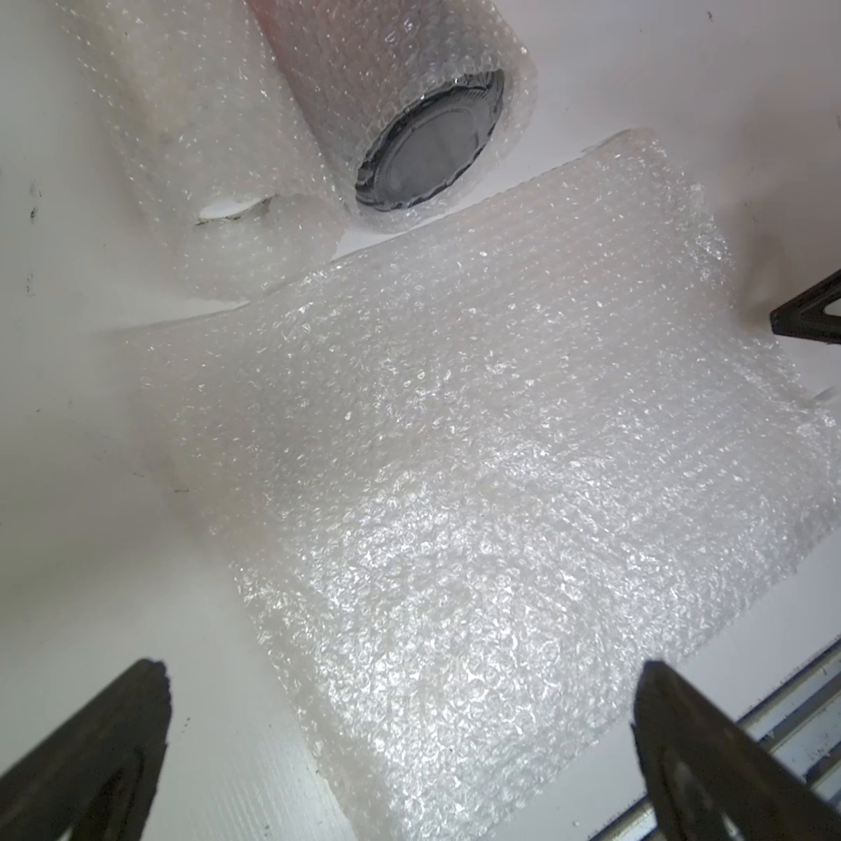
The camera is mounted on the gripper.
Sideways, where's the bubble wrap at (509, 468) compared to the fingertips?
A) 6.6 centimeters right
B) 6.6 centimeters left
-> A
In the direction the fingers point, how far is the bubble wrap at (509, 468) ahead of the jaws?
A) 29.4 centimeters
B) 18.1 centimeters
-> B
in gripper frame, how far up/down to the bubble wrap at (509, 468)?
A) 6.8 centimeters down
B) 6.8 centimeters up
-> A
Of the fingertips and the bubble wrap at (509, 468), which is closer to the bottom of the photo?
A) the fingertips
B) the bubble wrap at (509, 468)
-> A
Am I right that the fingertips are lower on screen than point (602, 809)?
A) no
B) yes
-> A
